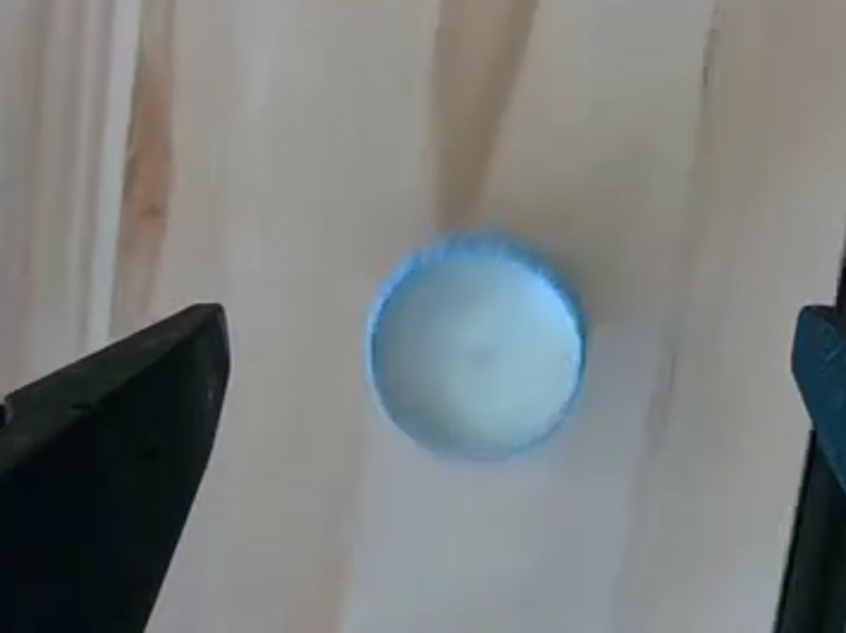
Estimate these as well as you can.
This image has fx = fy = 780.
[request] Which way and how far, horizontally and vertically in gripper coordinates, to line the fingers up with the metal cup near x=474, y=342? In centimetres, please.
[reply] Move 0.1 cm to the left and 5.2 cm down.
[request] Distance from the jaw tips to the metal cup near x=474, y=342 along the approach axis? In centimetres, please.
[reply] 9.6 cm from the fingertips.
